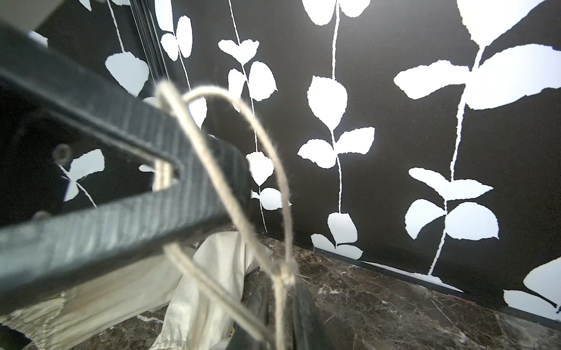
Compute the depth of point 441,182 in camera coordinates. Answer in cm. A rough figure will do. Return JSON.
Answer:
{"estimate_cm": 36}
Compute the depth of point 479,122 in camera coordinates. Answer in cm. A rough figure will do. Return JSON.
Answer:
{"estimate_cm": 31}
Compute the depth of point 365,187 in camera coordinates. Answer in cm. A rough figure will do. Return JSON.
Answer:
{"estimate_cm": 44}
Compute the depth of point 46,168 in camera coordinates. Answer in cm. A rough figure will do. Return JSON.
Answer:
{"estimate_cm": 6}
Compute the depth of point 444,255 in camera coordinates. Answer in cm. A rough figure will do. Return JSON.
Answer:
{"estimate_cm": 41}
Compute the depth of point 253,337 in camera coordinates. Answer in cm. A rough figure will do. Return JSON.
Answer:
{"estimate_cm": 6}
